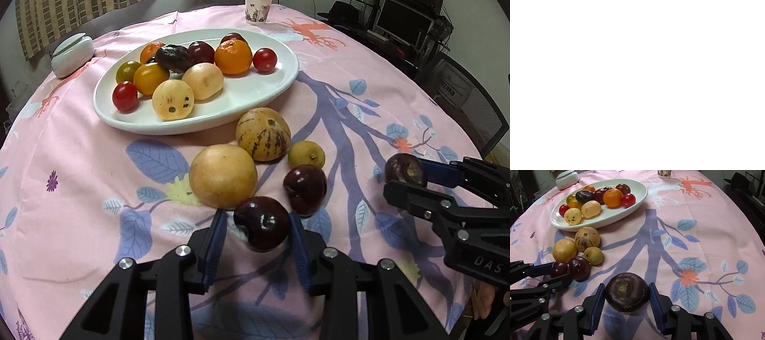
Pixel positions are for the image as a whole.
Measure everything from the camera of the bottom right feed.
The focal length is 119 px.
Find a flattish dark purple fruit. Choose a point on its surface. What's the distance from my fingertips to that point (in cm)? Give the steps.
Where the fingertips would meet: at (629, 288), depth ≈ 12.9 cm
Flattish dark purple fruit: at (627, 294), depth ≈ 10.4 cm
Forward = object depth - fingertip depth = 10.4 - 12.9 = -2.5 cm
Right of the fingertips ≈ -0.1 cm
Down from the fingertips ≈ -0.2 cm
Straight-line distance = sqrt(forward^2 + right^2 + down^2) = sqrt((-2.5)^2 + (-0.1)^2 + (-0.2)^2) = 2.5 cm
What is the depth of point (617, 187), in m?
0.259
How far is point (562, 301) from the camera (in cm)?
14.1
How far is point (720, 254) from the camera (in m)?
0.149
